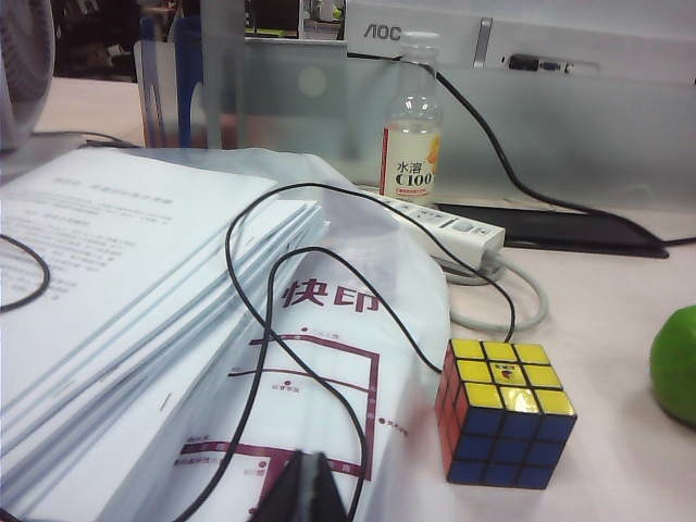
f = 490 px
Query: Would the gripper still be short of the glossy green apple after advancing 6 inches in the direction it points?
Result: yes
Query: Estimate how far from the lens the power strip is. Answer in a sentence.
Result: In this image, the depth of the power strip is roughly 17.9 inches.
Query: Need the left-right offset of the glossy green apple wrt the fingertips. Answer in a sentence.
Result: The TCP must translate sideways to align with the glossy green apple, by 8.3 inches to the right.
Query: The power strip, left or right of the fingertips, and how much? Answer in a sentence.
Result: Relative to the jaws, the side-to-side position of the power strip is 4.5 inches to the right.
